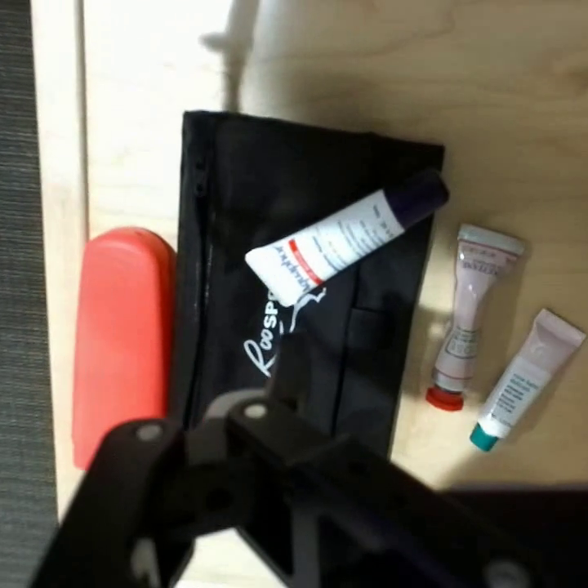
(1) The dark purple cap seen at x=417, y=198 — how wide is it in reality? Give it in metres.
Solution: 0.021 metres
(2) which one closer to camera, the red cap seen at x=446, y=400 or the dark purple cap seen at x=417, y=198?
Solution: Closer: the dark purple cap
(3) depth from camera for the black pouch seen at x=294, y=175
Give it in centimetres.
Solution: Roughly 23.3 centimetres.
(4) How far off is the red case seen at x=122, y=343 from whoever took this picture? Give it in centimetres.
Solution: That's 25.6 centimetres.
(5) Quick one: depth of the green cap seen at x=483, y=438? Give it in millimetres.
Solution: Approximately 268 millimetres.
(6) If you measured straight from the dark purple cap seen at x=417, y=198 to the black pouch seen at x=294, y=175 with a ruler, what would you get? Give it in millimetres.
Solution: Around 49 millimetres.
